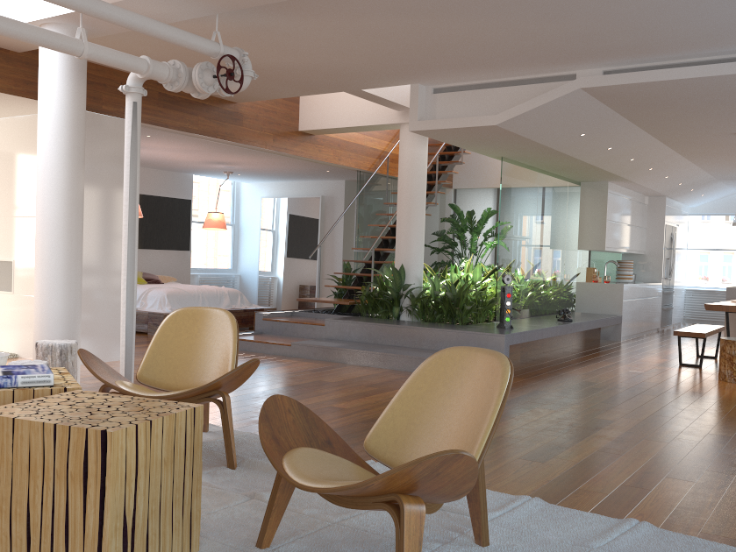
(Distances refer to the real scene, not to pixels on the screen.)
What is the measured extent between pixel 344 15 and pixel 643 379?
4379 mm

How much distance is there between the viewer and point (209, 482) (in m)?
3.45

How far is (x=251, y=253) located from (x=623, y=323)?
21.5ft

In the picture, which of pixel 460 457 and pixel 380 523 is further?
pixel 380 523

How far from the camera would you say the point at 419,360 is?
7231 millimetres

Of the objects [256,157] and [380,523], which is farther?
[256,157]

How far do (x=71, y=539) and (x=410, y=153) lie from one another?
6.90 m

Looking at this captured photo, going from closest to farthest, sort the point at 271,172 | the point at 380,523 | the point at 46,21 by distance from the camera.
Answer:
the point at 380,523, the point at 46,21, the point at 271,172

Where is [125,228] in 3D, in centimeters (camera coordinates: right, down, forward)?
(-165, -33, 526)

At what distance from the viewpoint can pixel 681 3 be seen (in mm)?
4924

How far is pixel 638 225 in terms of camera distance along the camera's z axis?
12.8 meters

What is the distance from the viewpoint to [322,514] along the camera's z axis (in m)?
3.09

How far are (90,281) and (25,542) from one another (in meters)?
4.92

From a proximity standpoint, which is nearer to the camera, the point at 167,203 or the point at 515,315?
the point at 515,315

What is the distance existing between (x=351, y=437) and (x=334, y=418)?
535mm

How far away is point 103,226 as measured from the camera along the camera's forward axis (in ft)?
23.2

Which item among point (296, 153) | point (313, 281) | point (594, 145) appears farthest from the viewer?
point (313, 281)

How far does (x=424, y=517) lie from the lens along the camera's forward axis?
2.23m

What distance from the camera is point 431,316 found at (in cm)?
862

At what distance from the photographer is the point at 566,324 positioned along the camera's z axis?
8.97 metres

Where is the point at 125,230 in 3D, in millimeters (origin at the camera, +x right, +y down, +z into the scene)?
(-1647, -307, 5251)

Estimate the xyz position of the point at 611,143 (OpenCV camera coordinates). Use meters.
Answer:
(2.68, -1.46, 8.65)

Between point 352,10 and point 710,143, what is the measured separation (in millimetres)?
5672
